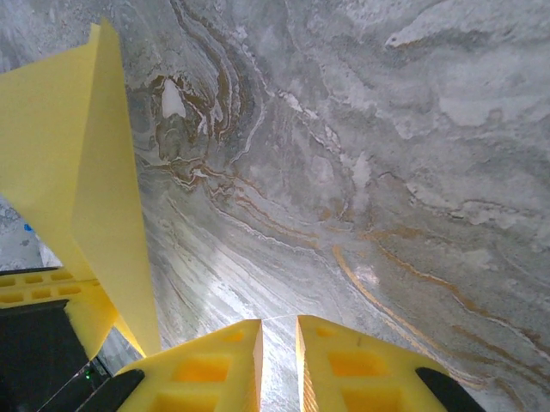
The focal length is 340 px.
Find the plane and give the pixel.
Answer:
[82, 179]

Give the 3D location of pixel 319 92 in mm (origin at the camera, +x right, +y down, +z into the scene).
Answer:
(13, -34, 99)

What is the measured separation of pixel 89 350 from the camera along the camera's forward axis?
0.547 ft

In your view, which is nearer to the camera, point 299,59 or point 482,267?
point 482,267

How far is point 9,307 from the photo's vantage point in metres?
0.148

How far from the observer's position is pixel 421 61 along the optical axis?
7.7 cm

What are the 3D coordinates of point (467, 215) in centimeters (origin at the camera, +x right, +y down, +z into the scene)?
(4.4, 0.2, 7.8)

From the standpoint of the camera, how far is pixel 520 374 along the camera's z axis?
0.077m

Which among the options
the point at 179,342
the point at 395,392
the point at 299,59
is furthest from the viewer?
the point at 179,342

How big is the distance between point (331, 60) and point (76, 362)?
17.8cm

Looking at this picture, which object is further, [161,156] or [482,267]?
[161,156]

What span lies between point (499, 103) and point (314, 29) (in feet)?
0.173

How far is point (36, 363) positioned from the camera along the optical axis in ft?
0.500

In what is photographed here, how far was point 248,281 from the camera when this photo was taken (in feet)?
0.484

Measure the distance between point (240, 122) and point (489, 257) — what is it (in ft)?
0.301

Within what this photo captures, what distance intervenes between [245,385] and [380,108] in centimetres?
7.2

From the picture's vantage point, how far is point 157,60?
0.159 metres

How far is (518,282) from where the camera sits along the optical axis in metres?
0.073
